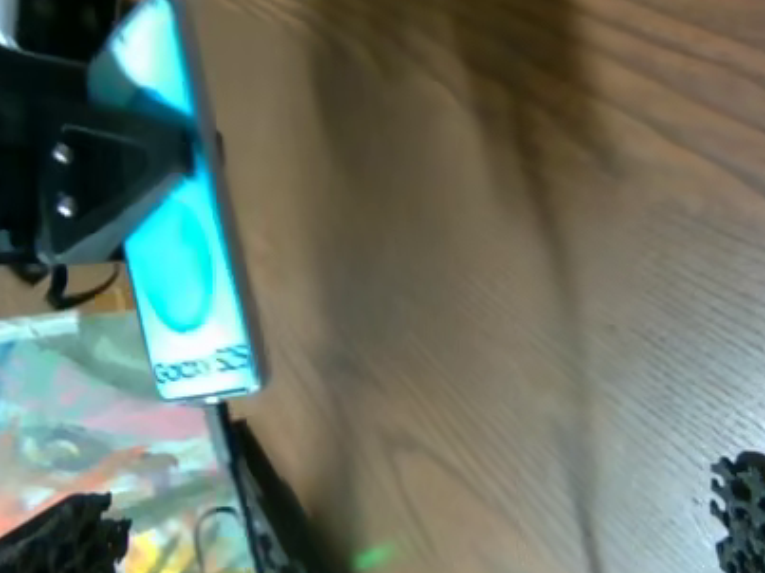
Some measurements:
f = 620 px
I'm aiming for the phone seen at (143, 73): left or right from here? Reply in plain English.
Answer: Relative to the gripper, the phone seen at (143, 73) is on the left.
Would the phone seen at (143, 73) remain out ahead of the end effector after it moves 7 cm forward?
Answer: Yes.
